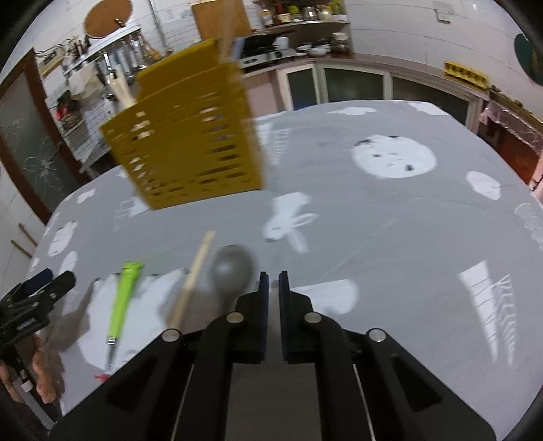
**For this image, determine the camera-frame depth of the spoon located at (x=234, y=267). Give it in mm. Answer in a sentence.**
Looking through the camera, the spoon located at (x=234, y=267) is about 157 millimeters away.

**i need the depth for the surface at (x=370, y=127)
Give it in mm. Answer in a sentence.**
In this image, the depth of the surface at (x=370, y=127) is roughly 253 millimeters.

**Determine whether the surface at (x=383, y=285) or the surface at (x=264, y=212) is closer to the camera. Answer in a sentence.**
Out of the surface at (x=383, y=285) and the surface at (x=264, y=212), closest to the camera is the surface at (x=383, y=285).

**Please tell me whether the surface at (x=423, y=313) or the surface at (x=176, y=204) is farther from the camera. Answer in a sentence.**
Of the surface at (x=423, y=313) and the surface at (x=176, y=204), the one farther from the camera is the surface at (x=176, y=204).

